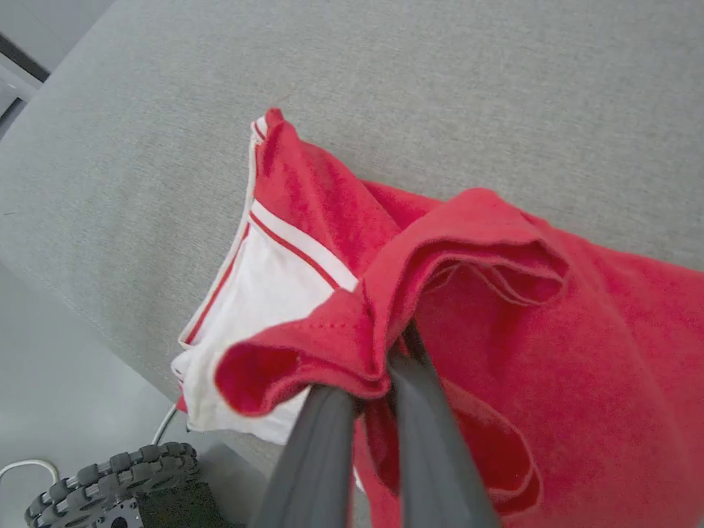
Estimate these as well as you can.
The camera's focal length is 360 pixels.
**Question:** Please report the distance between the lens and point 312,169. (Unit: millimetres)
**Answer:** around 225 millimetres

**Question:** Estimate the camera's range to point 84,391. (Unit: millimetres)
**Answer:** around 772 millimetres

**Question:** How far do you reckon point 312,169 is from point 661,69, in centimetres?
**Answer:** around 20.1 centimetres

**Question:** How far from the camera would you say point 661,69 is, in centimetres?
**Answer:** around 18.7 centimetres

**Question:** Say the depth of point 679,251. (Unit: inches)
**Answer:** around 5.9 inches

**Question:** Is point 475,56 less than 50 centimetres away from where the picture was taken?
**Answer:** yep

